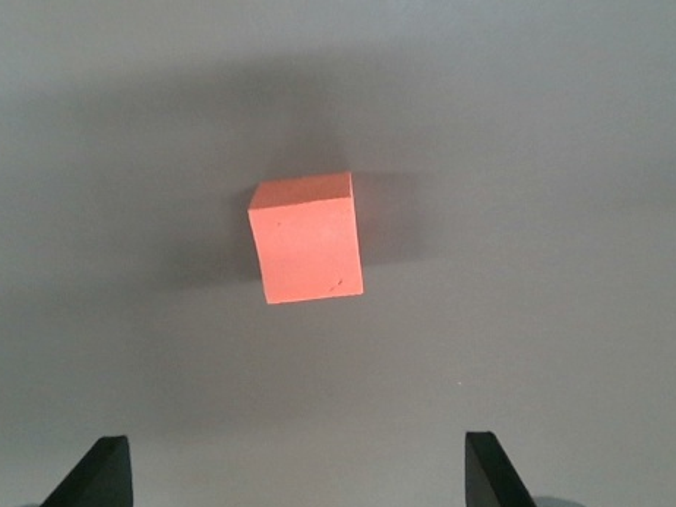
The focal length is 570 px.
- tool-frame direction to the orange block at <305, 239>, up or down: up
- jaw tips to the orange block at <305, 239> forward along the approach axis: 17.2 cm
